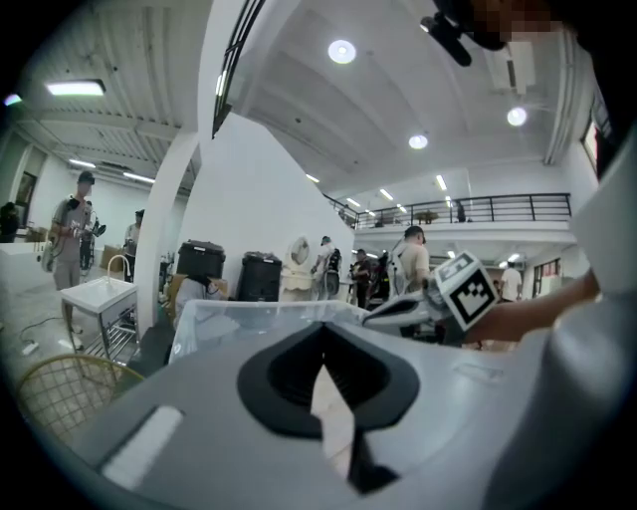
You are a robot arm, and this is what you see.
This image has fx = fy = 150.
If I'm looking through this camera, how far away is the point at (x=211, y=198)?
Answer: Approximately 210.7 centimeters.
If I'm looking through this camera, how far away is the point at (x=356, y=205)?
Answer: Approximately 957.0 centimeters.
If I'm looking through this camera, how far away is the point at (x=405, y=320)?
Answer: Approximately 18.4 centimeters.
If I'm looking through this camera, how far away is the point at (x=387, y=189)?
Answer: Approximately 764.3 centimeters.
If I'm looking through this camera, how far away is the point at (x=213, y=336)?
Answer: Approximately 35.1 centimeters.
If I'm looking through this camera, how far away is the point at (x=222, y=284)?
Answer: Approximately 154.8 centimeters.
